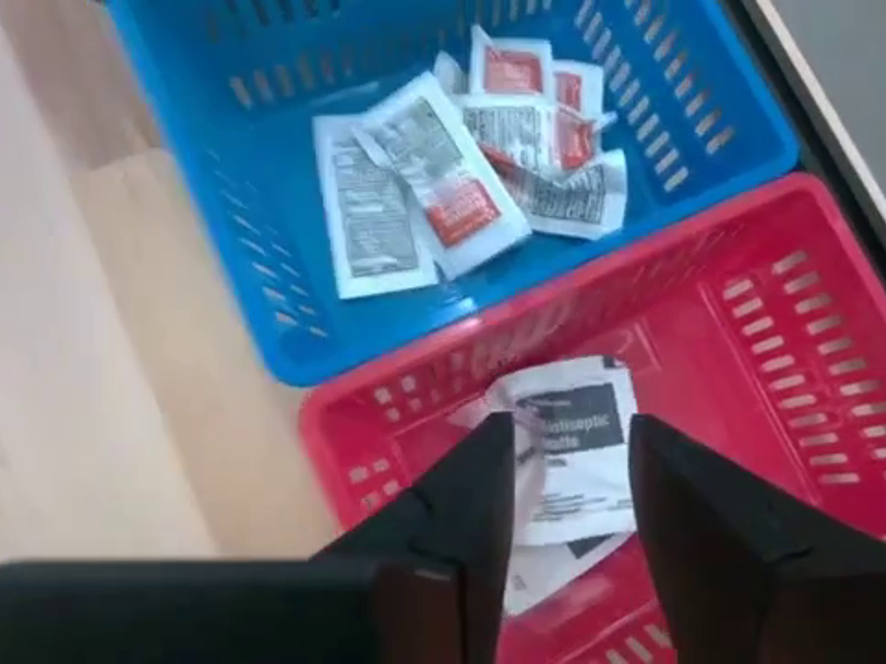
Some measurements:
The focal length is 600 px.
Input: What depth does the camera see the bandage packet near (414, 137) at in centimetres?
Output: 19.8 cm
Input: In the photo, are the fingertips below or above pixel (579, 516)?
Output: Above
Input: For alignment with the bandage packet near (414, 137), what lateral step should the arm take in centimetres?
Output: 4.4 cm left
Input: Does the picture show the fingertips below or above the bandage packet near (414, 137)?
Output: Below
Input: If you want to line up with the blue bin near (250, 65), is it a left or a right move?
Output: Left
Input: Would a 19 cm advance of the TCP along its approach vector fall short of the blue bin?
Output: No
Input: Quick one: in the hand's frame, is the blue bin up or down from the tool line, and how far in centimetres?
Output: 6.8 cm up
